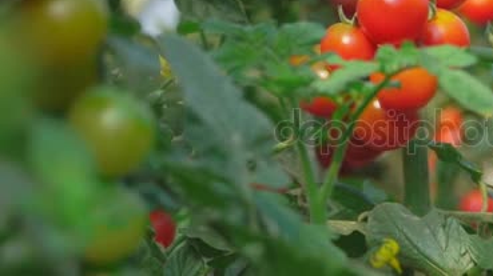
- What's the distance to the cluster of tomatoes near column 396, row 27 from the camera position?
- 71.9cm
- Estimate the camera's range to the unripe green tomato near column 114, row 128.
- 53.2cm
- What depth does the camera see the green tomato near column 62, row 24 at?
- 53.4cm
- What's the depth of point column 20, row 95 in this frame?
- 52.6cm
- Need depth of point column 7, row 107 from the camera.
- 52.0cm
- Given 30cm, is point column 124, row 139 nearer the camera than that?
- No
